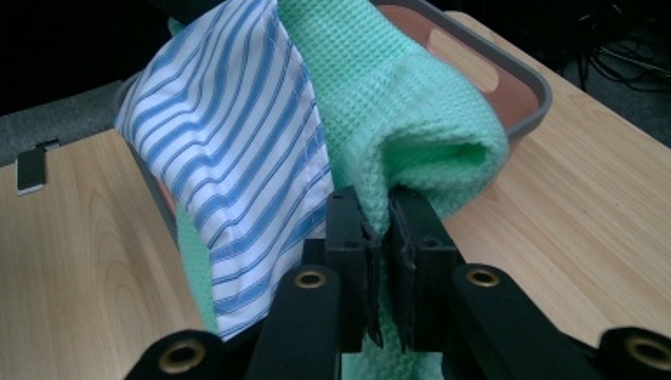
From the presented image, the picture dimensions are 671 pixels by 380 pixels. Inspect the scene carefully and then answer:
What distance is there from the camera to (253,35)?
0.397 ft

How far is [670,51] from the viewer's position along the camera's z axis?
1462 millimetres

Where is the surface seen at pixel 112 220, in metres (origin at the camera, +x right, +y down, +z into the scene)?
(-0.182, 0.025, 0.311)

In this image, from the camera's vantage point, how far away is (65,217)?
31.4 centimetres

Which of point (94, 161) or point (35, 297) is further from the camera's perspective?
point (94, 161)

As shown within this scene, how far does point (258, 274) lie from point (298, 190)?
3.2 centimetres

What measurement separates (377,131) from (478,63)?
0.889 ft

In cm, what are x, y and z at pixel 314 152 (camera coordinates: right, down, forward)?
(-0.6, -1.0, 10.7)

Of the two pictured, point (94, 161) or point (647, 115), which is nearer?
point (94, 161)

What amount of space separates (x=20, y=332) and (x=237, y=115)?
0.25 m

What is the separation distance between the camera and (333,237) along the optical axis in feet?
0.26

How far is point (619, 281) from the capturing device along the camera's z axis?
10.88 inches

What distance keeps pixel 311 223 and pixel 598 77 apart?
180.0 cm

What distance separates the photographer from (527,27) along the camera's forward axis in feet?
4.74

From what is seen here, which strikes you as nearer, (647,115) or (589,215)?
(589,215)

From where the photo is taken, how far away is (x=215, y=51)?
0.14 m

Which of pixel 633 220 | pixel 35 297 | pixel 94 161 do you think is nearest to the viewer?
pixel 35 297

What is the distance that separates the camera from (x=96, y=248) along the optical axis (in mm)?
296

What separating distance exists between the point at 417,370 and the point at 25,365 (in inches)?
11.02

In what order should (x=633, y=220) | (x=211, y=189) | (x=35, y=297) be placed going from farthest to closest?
1. (x=633, y=220)
2. (x=35, y=297)
3. (x=211, y=189)

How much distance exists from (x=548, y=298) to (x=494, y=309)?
251 millimetres

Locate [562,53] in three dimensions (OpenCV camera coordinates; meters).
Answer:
(0.864, -0.522, 1.424)

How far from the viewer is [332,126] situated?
0.12 metres
